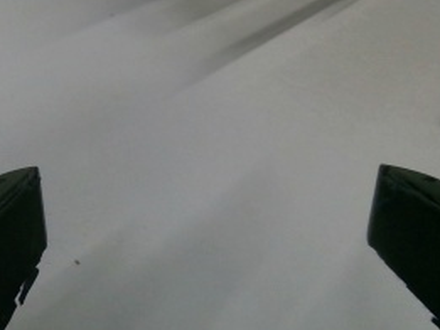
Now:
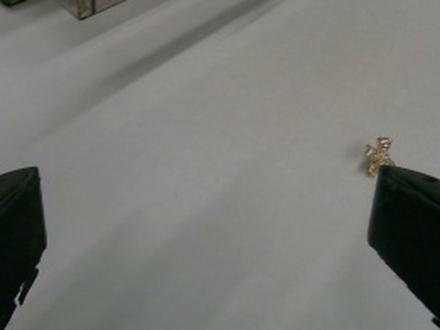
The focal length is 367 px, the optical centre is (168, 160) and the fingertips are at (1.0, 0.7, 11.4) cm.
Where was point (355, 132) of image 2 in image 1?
out of view
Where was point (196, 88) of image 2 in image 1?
[301, 61]
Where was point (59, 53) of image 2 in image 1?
[177, 28]
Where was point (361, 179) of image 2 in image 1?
out of view
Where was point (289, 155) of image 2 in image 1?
[390, 119]
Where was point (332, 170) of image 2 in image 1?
[430, 134]
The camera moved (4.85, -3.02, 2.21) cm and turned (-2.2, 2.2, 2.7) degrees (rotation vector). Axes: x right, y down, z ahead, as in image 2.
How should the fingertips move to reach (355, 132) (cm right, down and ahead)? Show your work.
In image 1: out of view, so can't triangulate
Depth ≈ 17.2 cm
Right of the camera = (x − centre x) × depth / focal length = (355 − 168) × 17.2 / 367 = 8.8 cm
Down from the camera = (y − centre y) × depth / focal length = (132 − 160) × 17.2 / 367 = -1.3 cm
From the fingertips = (right, down, depth) − fingertips = (8.8, -1.3, 17.2) − (1.0, 0.7, 11.4) = (7.8, -2.0, 5.8) cm
Between the fingers? no
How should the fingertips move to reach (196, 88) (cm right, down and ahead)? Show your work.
In image 1: (301, 61)
Lens distortion: small
Corrected for the turn = (301, 61) rotated by (2.2, -2.2, -2.7) degrees = (282, 41)
Shift in x = 282 − 196 = 86 px
Pixels from centre = 282 − 168 = 114 px
Depth = (focal length × move right − pixels from centre × move ahead) / shift = (367 × 4.85 − 114 × 2.21) / 86 = (1779.95 − 251.94) / 86 = 1528.01 / 86 = 17.8 cm
Right of the camera = (x − centre x) × depth / focal length = (196 − 168) × 17.8 / 367 = 1.4 cm
Down from the camera = (y − centre y) × depth / focal length = (88 − 160) × 17.8 / 367 = -3.5 cm
From the fingertips = (right, down, depth) − fingertips = (1.4, -3.5, 17.8) − (1.0, 0.7, 11.4) = (0.4, -4.2, 6.4) cm
Between the fingers? no
